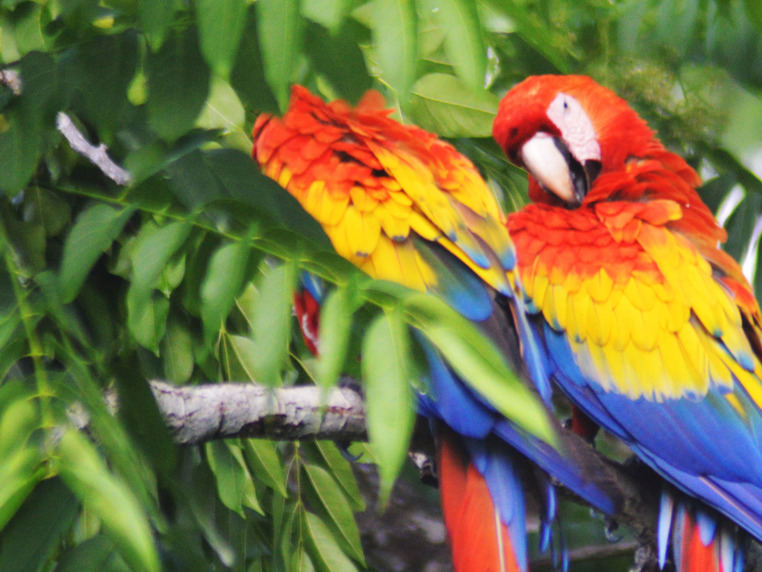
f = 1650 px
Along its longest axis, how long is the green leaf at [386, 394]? Best guess, 3.7 inches.
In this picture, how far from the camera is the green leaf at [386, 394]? Close to 34.4 inches.
